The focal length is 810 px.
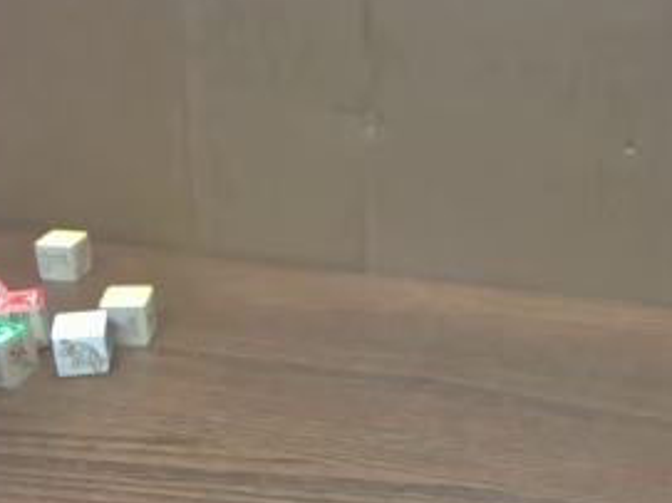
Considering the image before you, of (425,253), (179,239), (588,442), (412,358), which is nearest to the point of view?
(588,442)

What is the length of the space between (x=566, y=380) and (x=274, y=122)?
0.991 ft

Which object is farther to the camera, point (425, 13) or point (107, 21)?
point (107, 21)

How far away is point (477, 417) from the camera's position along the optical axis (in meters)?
0.46

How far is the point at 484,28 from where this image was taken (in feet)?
1.86

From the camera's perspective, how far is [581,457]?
41.9 centimetres

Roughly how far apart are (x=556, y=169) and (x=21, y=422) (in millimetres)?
393

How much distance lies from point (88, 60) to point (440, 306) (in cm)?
34.6

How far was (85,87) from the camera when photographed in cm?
68.4

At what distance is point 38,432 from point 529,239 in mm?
367

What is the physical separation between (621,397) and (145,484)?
11.02 inches

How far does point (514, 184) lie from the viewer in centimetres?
59.8

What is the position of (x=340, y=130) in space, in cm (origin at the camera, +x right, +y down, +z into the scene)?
(0.6, -9.2, 62.5)

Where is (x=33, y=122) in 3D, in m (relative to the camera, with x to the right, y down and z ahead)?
(-0.255, -0.108, 0.712)

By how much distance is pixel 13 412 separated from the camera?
466mm

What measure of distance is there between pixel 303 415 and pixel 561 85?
29.4 centimetres

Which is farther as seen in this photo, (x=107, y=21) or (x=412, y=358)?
(x=107, y=21)

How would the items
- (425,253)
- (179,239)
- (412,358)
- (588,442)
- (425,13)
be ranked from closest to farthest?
(588,442) → (412,358) → (425,13) → (425,253) → (179,239)

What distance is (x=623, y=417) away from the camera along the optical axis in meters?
0.45

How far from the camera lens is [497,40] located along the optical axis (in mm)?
566

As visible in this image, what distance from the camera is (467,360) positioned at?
520mm

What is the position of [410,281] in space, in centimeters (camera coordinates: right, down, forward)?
(6.1, 2.4, 63.8)

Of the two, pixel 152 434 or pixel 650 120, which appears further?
pixel 650 120
